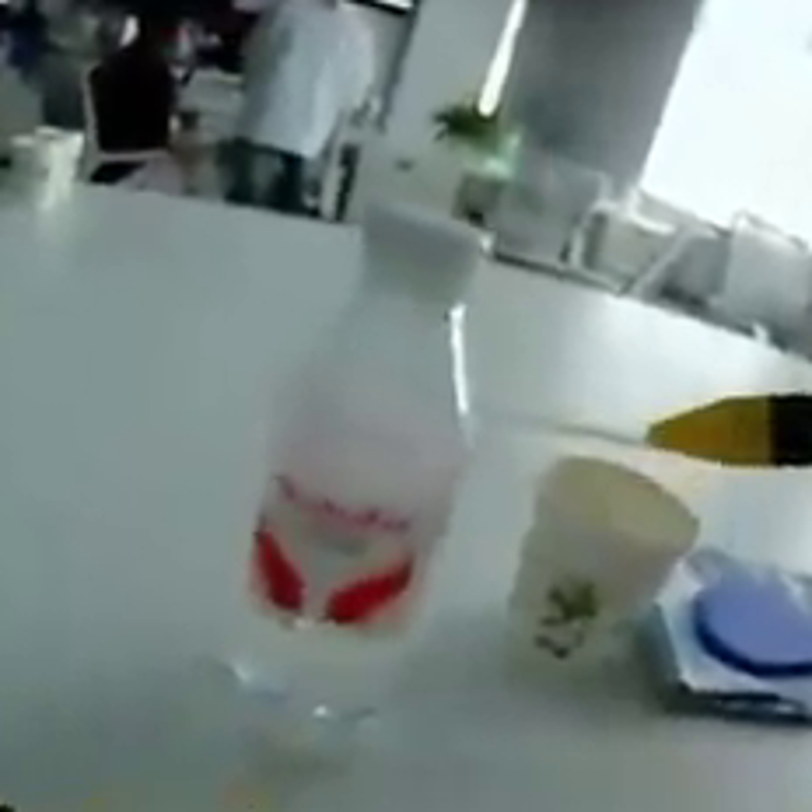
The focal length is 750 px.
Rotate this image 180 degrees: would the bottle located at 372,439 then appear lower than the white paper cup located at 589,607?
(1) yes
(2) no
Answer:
(1) yes
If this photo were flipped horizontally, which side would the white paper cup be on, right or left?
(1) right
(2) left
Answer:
(2) left
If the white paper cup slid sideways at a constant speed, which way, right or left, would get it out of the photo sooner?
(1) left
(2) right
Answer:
(2) right
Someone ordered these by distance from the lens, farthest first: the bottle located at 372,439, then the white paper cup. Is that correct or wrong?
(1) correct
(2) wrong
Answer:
(2) wrong
